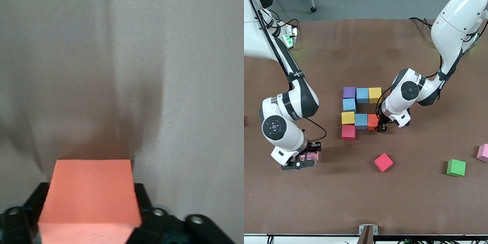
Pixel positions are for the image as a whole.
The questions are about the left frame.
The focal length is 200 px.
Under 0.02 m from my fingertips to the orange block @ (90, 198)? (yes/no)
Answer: No.
